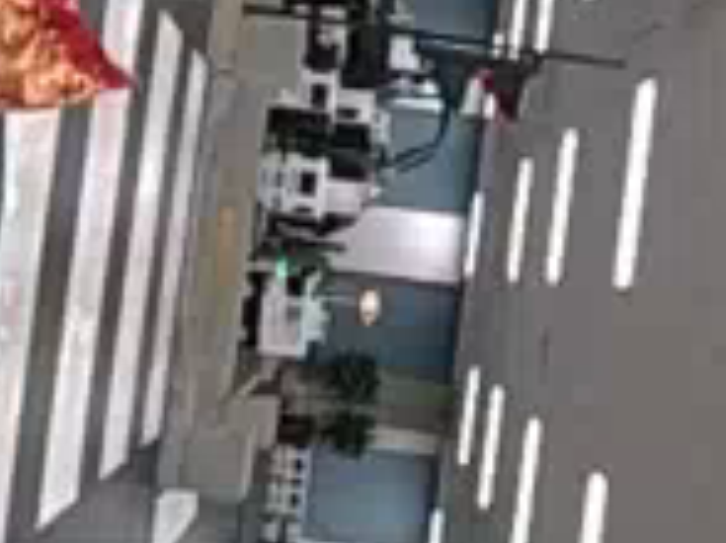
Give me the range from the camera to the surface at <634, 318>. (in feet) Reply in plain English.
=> Roughly 20.7 ft.
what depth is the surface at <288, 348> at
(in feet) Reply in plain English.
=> Maybe 31.3 ft.
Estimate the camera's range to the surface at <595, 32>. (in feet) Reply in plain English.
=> Close to 27.4 ft.
